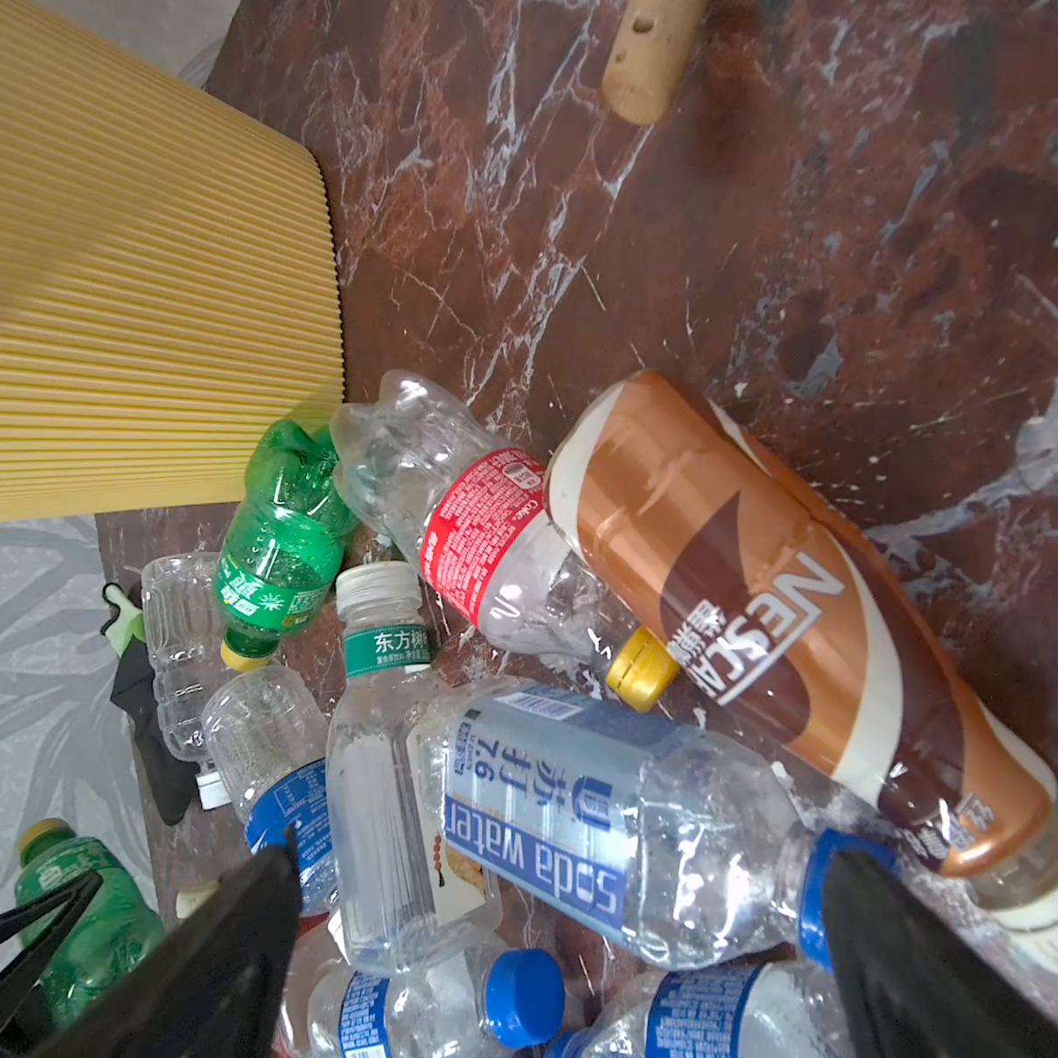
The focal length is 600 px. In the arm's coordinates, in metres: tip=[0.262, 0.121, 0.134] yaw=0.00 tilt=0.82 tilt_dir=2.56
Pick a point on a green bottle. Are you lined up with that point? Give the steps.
Green bottle: pixel (290, 531)
Where the gripper would land, going straight down: (752, 728)
Error right in the picture ~ -0.241 m
Error up in the picture ~ 0.041 m
Picture right, in the arm's axes = (cos(yaw), sin(yaw)) = (cos(0.00), sin(0.00)) = (1.000, 0.000)
Picture up, in the arm's axes = (-sin(yaw), cos(yaw)) = (0.000, 1.000)
Move = error right * picture right + error up * picture up = -0.241 * (1.000, 0.000) + 0.041 * (0.000, 1.000) = (-0.241, 0.041) m
Target = tip + move = (0.262, 0.121) + (-0.241, 0.041) = (0.021, 0.162) m
Distance to move = sqrt((-0.241)**2 + 0.041**2) = 0.244 m
Lined up (within 0.02 m)? 0.244 >= 0.02, so no
